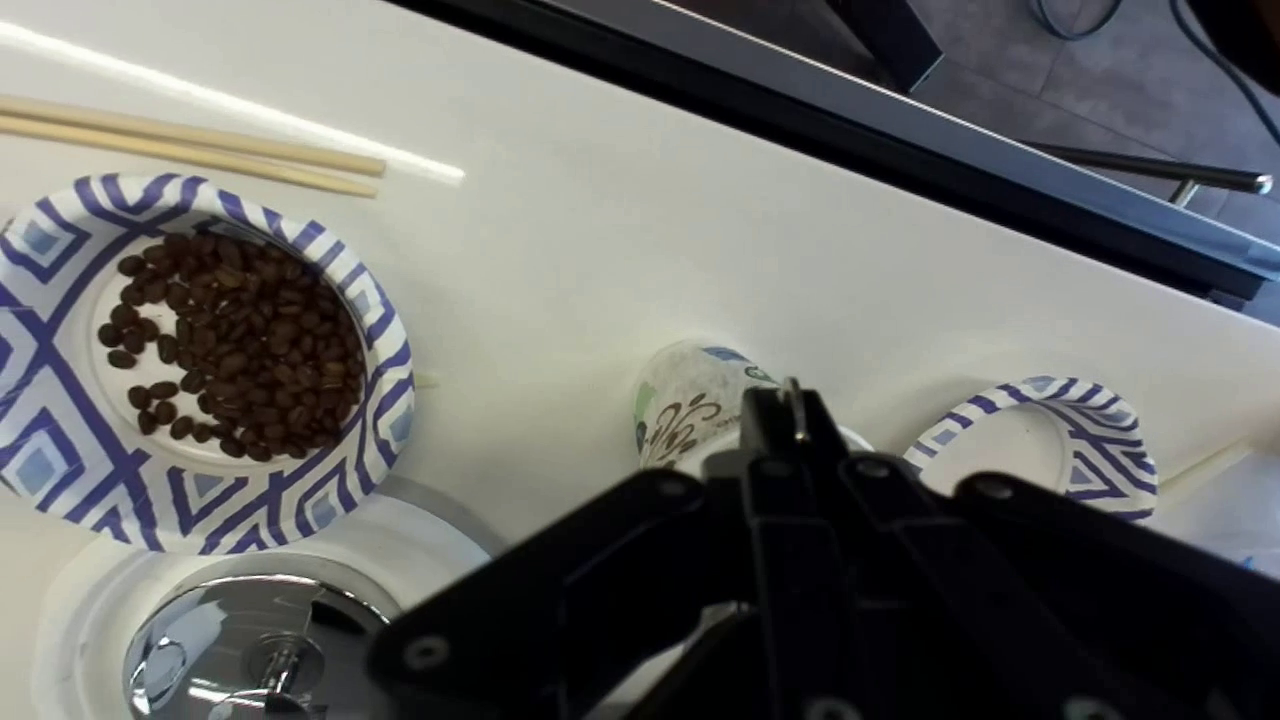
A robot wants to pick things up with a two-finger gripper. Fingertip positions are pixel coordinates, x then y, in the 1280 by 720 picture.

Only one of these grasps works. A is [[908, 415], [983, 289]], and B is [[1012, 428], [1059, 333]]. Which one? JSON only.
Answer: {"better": "B", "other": "finger_hits_object"}

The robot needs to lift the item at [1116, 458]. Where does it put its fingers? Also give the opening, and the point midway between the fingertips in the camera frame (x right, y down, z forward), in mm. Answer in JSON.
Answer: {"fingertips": [[1019, 423], [1062, 342]], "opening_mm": 45, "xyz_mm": [197, 10, 367]}

